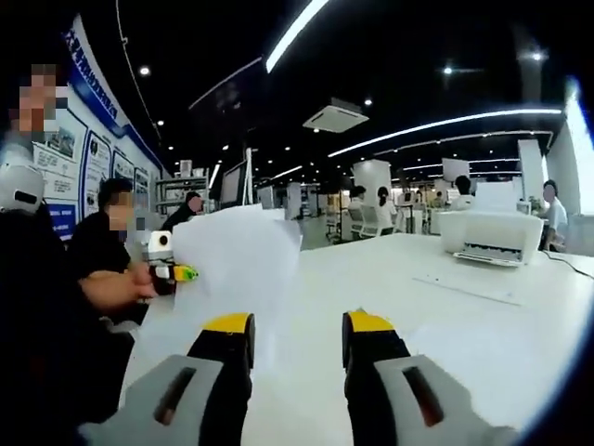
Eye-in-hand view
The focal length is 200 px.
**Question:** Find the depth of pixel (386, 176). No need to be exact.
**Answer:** Approximately 248 inches.

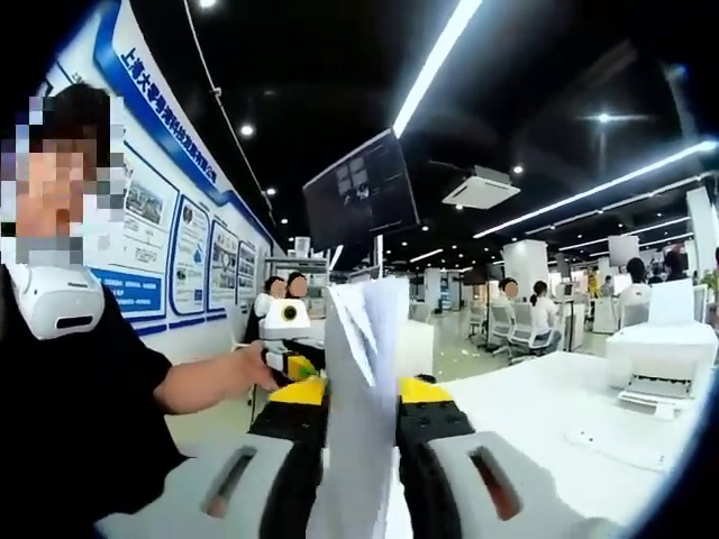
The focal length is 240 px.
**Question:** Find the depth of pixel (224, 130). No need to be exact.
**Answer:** Approximately 81 inches.

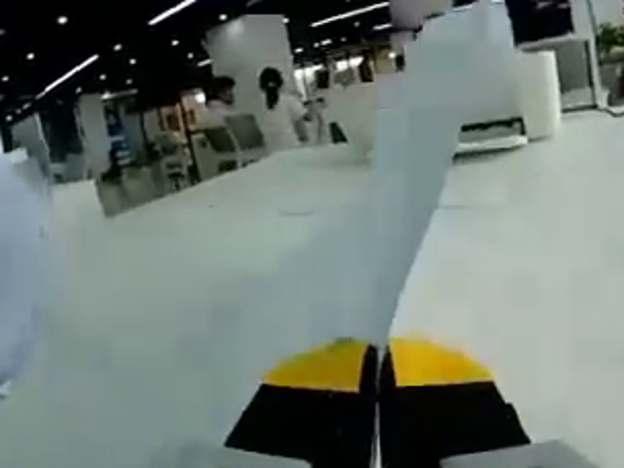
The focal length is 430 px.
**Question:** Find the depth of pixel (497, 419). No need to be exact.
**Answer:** Approximately 3 inches.

